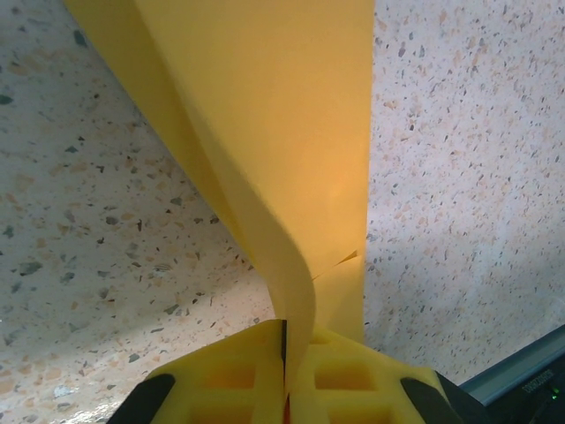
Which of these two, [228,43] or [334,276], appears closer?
[228,43]

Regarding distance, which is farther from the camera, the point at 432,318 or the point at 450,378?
the point at 450,378

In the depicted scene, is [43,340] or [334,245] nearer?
[43,340]

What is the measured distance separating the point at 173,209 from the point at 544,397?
1.182 ft

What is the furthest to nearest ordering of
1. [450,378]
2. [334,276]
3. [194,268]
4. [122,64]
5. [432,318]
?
1. [450,378]
2. [432,318]
3. [334,276]
4. [194,268]
5. [122,64]

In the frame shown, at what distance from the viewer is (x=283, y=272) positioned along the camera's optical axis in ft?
0.35

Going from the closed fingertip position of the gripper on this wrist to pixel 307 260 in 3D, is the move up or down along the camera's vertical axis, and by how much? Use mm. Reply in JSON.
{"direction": "up", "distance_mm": 18}

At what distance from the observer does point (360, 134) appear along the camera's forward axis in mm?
114

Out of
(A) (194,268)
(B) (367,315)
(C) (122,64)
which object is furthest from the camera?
(B) (367,315)

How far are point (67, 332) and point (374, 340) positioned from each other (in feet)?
0.42

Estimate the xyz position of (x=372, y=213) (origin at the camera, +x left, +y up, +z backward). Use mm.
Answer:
(-35, -1, -132)

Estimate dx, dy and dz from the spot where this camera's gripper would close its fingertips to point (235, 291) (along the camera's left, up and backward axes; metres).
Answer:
(0.017, 0.008, -0.019)

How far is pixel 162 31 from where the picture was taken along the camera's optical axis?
7.5cm

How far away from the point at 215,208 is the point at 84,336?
0.162 ft

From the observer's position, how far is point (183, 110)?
0.272 ft

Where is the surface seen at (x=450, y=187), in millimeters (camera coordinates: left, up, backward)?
(-75, 11, -152)

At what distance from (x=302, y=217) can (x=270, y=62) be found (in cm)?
4.7

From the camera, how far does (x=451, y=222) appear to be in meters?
0.16

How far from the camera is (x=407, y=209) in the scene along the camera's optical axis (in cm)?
14.2

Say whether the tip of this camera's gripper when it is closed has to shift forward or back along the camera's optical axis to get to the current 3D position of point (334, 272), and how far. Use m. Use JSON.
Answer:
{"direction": "forward", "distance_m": 0.032}

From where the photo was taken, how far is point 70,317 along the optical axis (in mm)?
88

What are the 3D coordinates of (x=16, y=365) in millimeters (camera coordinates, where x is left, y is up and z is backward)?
(67, -39, -85)

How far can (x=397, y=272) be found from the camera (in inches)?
6.02

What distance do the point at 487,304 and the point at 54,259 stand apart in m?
0.23

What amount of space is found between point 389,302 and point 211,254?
0.307 ft

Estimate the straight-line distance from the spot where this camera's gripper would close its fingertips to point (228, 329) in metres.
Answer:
0.03

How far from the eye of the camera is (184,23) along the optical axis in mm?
77
